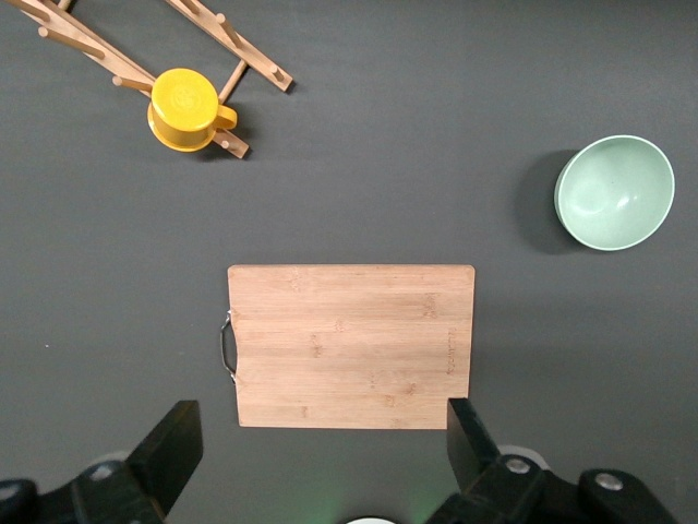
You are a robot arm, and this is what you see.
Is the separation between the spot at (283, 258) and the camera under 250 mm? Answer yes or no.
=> no
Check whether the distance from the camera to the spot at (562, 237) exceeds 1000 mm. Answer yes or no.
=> no
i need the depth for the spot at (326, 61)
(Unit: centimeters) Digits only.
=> 52.2
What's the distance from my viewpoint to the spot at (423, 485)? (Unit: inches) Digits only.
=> 25.0
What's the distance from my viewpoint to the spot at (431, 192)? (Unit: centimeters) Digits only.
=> 55.0
